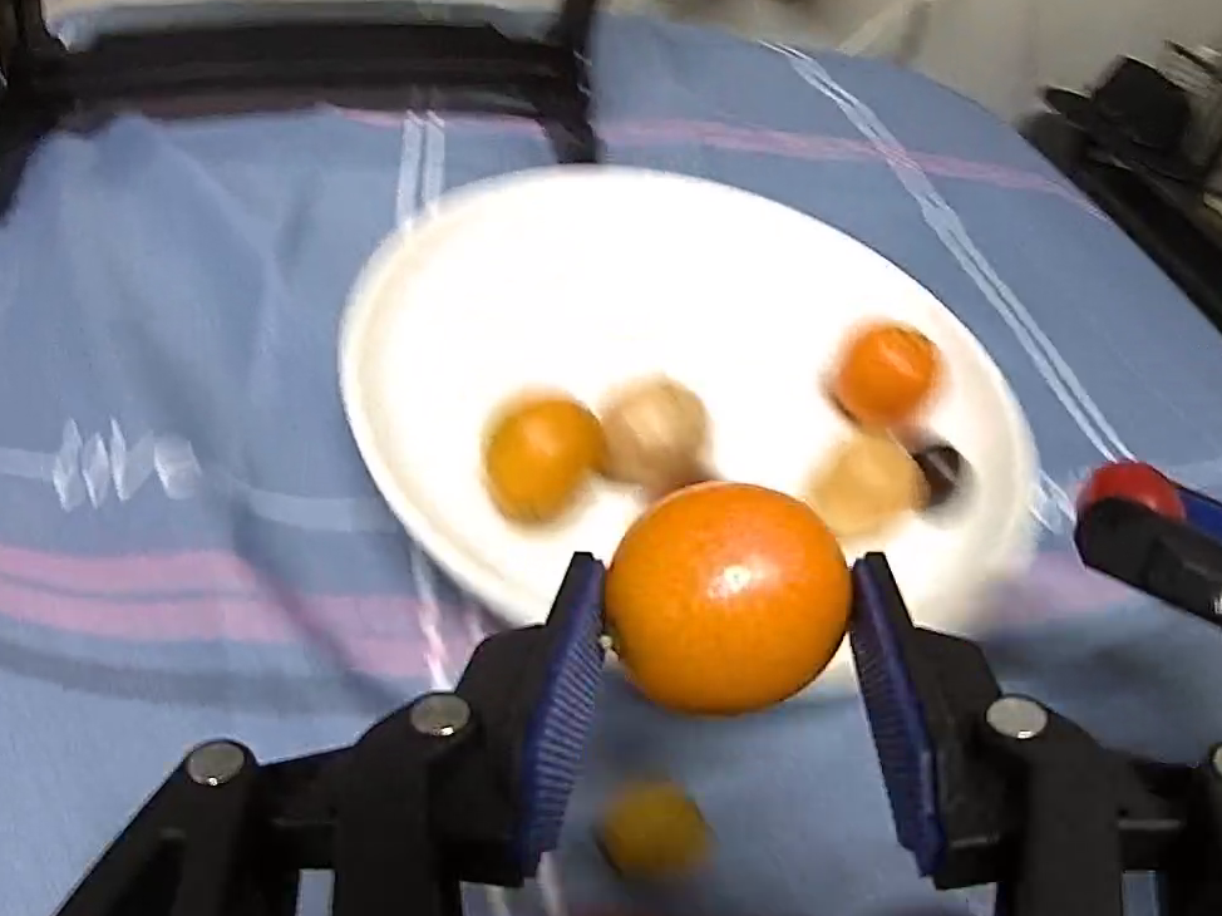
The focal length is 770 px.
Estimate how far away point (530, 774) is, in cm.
7.3
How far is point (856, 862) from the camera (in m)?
0.182
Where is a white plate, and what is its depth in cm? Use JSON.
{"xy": [582, 281], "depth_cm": 32.6}
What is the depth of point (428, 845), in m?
0.058
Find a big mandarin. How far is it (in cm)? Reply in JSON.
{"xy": [728, 582], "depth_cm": 10.5}
